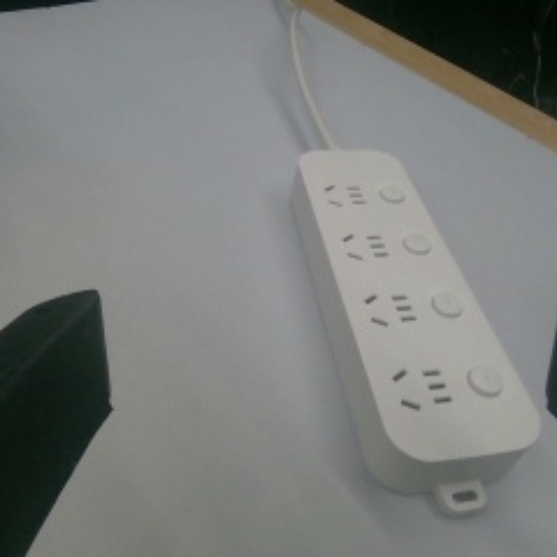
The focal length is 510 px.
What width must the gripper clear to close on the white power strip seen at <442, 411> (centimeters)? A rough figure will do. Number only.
8
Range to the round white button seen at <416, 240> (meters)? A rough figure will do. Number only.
0.27
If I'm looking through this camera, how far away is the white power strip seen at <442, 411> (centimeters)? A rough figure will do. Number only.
20
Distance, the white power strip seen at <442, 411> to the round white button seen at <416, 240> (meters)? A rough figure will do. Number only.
0.10
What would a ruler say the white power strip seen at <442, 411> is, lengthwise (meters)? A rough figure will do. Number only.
0.20
